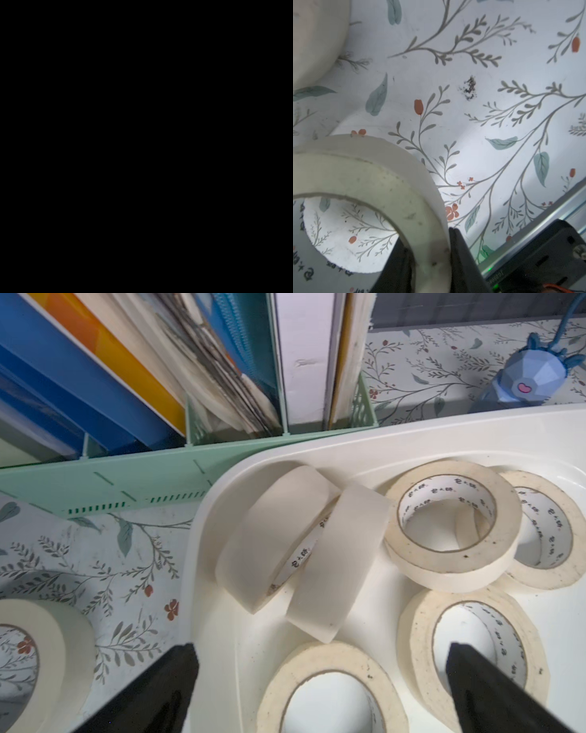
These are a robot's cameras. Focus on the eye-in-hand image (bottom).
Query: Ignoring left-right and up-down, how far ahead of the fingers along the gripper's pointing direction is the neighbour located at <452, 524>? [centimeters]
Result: 19.3 cm
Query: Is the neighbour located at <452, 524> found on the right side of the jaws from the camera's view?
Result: yes
